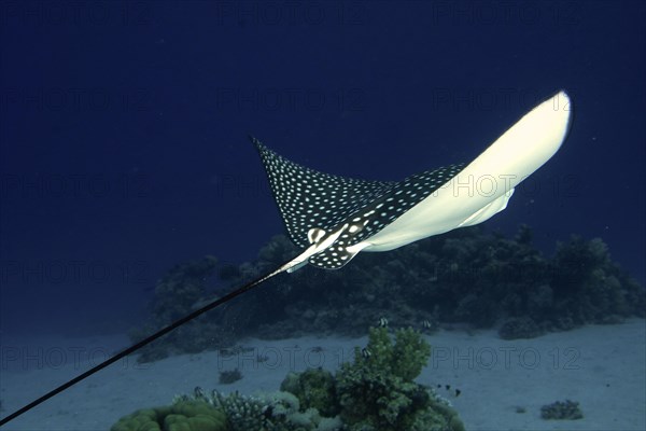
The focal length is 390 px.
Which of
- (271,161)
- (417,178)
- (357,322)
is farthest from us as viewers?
(357,322)

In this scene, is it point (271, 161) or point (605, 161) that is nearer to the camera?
point (271, 161)

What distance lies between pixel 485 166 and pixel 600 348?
355 inches

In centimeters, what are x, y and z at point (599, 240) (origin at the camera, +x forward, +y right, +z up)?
(1185, 835, -76)

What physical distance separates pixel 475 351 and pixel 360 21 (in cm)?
7409

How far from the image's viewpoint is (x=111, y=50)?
79625 mm

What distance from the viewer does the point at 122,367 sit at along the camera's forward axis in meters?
11.6

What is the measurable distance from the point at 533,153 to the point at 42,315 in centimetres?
3925

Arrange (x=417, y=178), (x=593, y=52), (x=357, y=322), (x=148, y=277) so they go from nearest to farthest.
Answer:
(x=417, y=178), (x=357, y=322), (x=148, y=277), (x=593, y=52)

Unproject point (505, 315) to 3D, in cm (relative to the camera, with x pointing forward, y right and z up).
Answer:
(1120, 521, -284)

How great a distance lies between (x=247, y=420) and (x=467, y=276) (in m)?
9.08

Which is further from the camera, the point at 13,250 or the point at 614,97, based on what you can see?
the point at 13,250

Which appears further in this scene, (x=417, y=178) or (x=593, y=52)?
(x=593, y=52)

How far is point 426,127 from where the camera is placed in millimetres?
73312

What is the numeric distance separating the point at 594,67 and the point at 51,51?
94536 mm

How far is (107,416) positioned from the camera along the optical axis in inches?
323

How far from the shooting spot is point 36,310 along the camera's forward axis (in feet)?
112

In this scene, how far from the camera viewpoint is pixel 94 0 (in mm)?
66375

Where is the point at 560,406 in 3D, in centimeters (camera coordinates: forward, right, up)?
(660, 399, -321)

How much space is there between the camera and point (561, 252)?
11.5 meters

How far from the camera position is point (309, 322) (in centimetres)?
1176

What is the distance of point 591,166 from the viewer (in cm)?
6806

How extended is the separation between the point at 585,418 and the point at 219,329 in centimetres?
980
